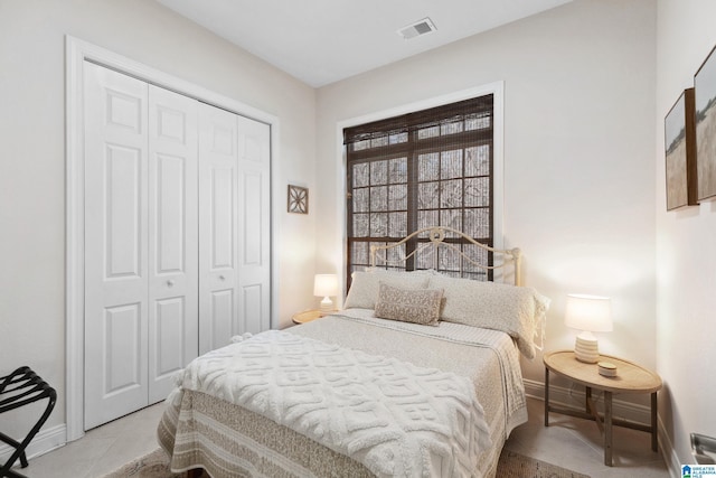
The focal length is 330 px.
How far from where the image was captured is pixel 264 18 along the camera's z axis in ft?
8.63

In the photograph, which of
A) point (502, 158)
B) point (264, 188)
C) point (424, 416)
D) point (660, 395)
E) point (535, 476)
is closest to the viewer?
point (424, 416)

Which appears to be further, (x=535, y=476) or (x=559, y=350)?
(x=559, y=350)

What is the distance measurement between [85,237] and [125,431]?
1273 millimetres

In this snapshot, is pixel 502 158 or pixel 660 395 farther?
pixel 502 158

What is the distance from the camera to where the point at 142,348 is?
2385 mm

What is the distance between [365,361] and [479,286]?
121 centimetres

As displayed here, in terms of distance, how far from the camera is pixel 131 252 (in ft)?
7.63

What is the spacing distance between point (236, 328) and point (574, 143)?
3.19 meters

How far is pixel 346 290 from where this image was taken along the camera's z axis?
3.61 m

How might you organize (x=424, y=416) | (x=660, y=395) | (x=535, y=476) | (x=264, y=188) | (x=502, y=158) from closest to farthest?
1. (x=424, y=416)
2. (x=535, y=476)
3. (x=660, y=395)
4. (x=502, y=158)
5. (x=264, y=188)

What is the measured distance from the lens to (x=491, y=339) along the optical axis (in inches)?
78.5

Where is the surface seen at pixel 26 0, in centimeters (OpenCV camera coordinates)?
(-189, -136, 186)

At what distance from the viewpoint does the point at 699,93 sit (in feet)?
4.47

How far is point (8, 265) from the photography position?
5.92 ft

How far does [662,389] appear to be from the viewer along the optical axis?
2.00 m

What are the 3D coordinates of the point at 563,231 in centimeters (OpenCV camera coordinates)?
(154, -6, 246)

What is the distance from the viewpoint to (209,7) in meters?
2.50

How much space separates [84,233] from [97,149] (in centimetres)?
56

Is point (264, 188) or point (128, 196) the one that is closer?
point (128, 196)

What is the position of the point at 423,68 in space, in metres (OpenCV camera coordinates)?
(0.62, -1.61, 3.10)

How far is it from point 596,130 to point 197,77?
10.2ft

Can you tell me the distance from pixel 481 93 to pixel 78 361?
3.53 m
